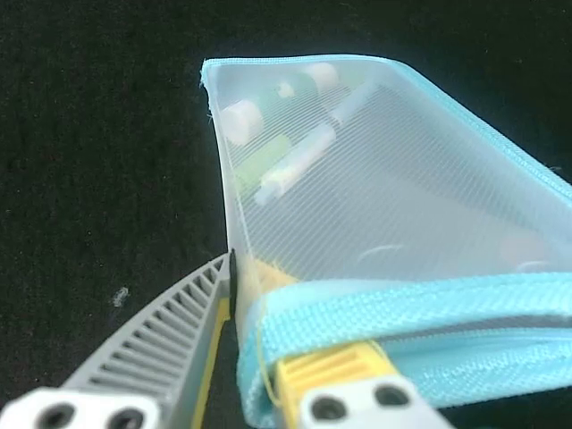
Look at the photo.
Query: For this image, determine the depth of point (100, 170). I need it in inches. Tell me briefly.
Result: Point (100, 170) appears at a camera distance of 10.3 inches.
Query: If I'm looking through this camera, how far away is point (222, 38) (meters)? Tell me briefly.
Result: Along the camera's viewing axis, point (222, 38) is 0.293 meters out.
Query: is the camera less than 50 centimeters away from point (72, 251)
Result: yes
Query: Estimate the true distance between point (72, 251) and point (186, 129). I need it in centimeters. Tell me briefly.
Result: The distance of point (72, 251) from point (186, 129) is about 10.5 centimeters.
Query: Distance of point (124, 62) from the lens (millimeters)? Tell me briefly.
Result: Point (124, 62) is at a depth of 279 millimeters.
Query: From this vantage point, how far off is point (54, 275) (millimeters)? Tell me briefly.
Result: Looking through the camera, point (54, 275) is about 247 millimeters away.
